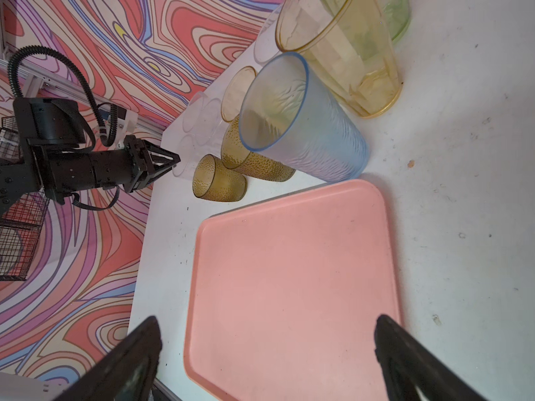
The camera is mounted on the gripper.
fingertips to the salmon-pink tray at pixel (295, 283) under 160 mm? Write 1 for yes and 0 for no.
=> 0
